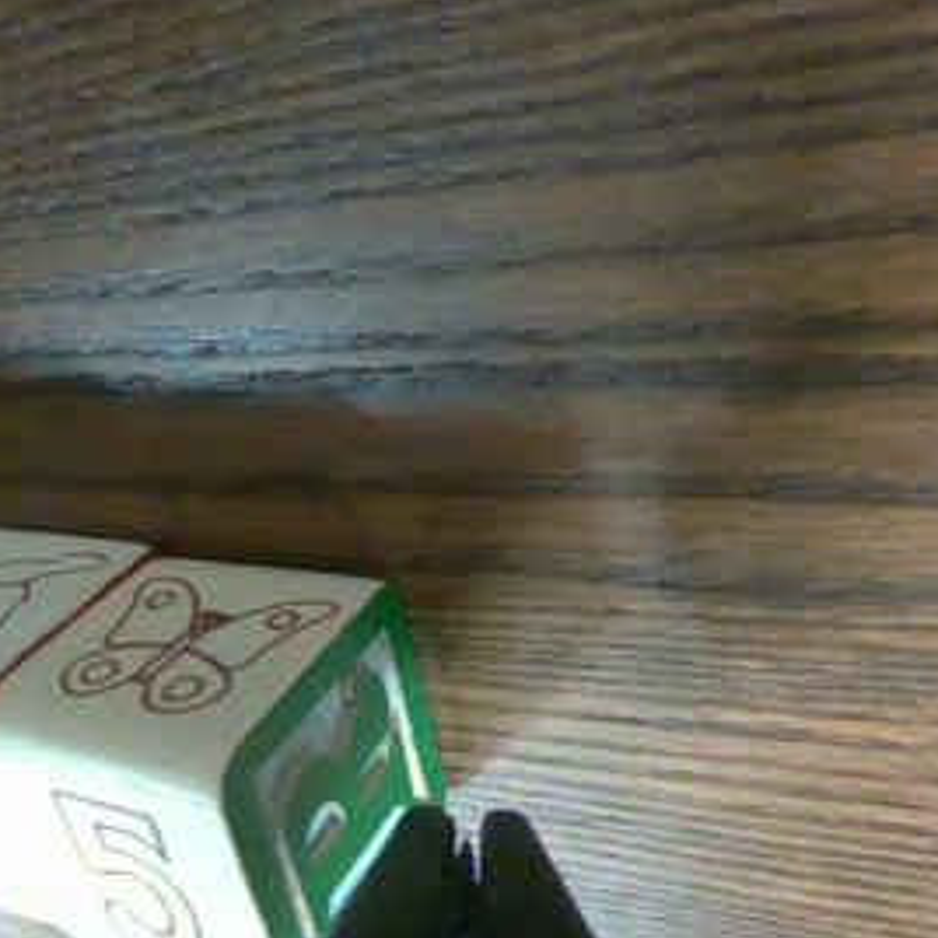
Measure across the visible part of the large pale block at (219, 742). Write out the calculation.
Actual size ≈ 4.4 cm
Opposite edges: (72, 933), (347, 579)
Apparent size = sqrt((347 - 72)^2 + (933 - 579)^2) = 448 px
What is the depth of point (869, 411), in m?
0.083
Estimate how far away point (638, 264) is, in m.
0.086
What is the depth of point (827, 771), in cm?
10.0
